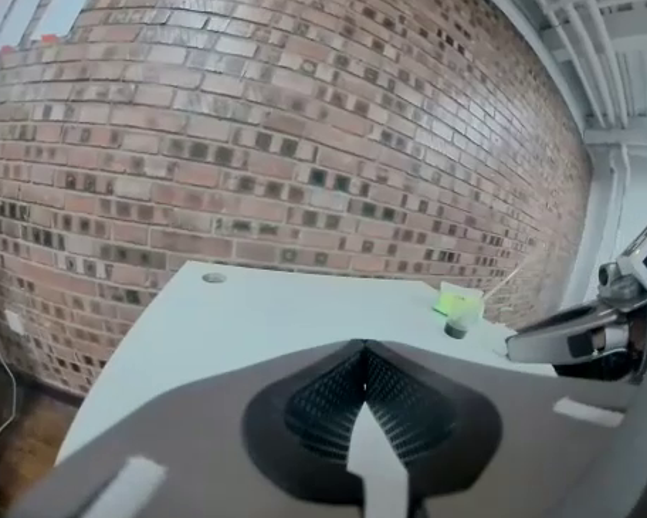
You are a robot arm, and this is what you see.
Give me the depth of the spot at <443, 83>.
Approximately 22.3 inches.
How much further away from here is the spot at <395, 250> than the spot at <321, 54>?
Approximately 10.8 inches.
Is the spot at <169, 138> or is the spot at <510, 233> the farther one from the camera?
The spot at <510, 233>.
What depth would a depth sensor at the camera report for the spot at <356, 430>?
Approximately 8.3 inches.
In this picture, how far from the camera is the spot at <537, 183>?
Approximately 35.7 inches.
